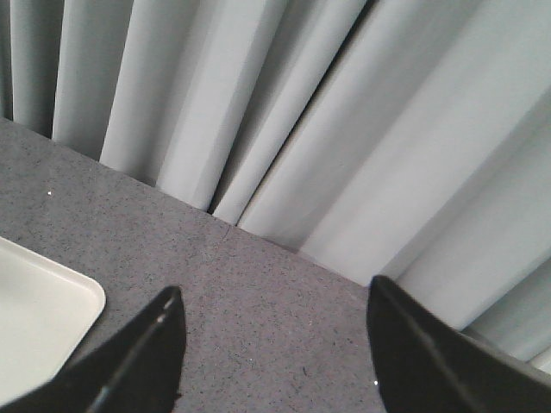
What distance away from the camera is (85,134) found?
2.254 ft

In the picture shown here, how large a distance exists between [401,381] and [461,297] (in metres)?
0.65

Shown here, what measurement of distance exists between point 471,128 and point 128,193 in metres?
0.48

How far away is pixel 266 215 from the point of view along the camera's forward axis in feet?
2.17

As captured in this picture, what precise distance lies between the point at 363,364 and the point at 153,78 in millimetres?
483

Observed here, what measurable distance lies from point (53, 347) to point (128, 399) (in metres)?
0.44

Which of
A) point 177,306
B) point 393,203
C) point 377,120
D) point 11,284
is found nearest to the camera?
point 177,306

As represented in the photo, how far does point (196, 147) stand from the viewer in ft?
2.01

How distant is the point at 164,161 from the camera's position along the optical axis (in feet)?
2.19

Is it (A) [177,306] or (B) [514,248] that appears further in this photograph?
(B) [514,248]

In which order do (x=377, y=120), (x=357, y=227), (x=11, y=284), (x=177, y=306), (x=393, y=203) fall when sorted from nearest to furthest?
(x=177, y=306), (x=11, y=284), (x=377, y=120), (x=393, y=203), (x=357, y=227)

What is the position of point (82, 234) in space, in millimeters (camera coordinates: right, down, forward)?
(-253, 37, 558)

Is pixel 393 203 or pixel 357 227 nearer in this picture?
pixel 393 203

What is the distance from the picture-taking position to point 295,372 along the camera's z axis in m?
0.54

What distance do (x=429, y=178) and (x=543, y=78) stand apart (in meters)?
0.17

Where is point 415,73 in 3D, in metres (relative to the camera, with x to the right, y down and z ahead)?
(0.172, -0.163, 0.523)

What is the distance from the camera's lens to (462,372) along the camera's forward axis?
0.07 metres

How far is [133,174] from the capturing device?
26.92 inches

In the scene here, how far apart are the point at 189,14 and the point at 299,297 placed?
413 millimetres

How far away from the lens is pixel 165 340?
0.301ft

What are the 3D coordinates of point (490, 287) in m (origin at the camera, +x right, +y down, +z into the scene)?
(0.320, 0.121, 0.644)

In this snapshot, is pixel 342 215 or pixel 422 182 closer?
pixel 422 182

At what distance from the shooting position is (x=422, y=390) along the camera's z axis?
79 mm
